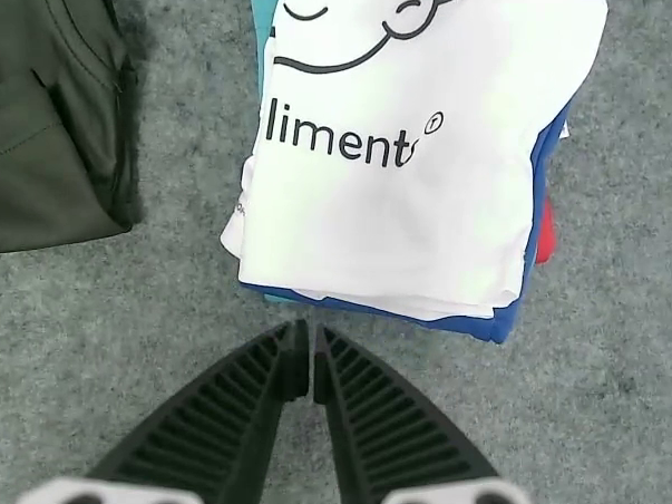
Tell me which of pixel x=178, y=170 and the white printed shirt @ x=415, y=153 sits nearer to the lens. the white printed shirt @ x=415, y=153
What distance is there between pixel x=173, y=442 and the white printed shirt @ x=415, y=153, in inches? 6.9 in
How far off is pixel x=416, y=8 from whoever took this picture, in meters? 0.222 m
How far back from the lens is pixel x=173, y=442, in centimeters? 8.6 cm
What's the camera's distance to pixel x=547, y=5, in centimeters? 21.5 cm
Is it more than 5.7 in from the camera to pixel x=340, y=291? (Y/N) Y
